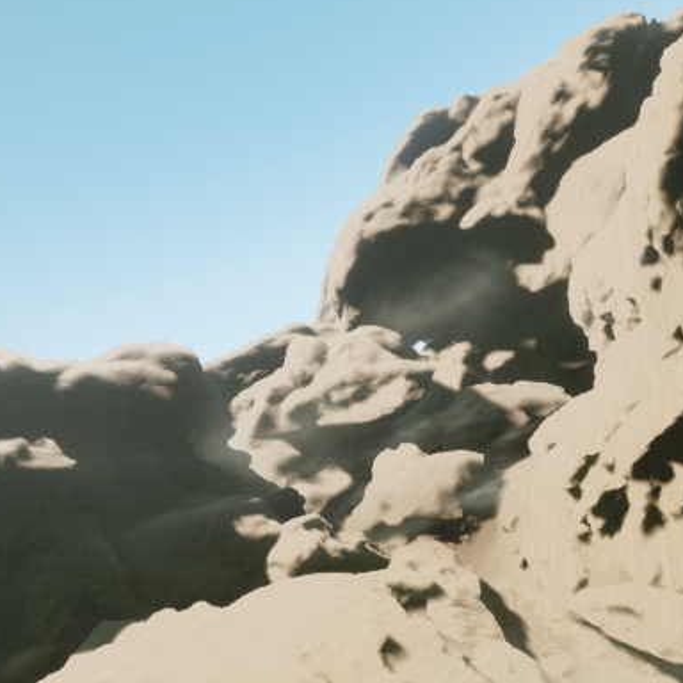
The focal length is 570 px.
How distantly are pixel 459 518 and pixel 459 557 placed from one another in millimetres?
10743

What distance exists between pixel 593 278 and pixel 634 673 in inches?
1555

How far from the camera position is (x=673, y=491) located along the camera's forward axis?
35.4 meters

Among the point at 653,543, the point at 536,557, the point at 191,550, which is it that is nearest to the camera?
the point at 653,543

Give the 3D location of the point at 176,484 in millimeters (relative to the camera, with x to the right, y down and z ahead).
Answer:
(-19195, 17435, 69998)

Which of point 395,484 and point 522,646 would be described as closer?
point 522,646

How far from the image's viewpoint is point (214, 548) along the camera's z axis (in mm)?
58018

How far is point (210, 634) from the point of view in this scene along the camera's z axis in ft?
134

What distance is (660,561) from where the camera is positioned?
1472 inches

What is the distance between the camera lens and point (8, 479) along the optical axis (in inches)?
2145

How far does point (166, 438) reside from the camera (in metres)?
72.0

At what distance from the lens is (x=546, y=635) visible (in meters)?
44.2

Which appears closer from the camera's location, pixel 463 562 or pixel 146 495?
pixel 463 562

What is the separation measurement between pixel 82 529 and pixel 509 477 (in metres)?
49.2

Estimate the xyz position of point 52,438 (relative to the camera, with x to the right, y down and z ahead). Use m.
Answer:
(-30.16, 10.61, 63.97)

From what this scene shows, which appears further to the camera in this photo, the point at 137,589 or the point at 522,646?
the point at 137,589

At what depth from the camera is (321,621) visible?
37.9 metres

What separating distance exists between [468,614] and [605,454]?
680 inches

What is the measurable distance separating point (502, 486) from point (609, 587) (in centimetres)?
3056

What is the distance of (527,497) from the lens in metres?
56.1

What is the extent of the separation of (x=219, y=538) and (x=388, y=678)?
31397mm

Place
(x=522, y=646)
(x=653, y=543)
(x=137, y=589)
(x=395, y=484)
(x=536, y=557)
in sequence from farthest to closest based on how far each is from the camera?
(x=395, y=484), (x=137, y=589), (x=536, y=557), (x=522, y=646), (x=653, y=543)

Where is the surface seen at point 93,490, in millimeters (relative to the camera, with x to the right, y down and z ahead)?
(-24696, 15348, 60305)
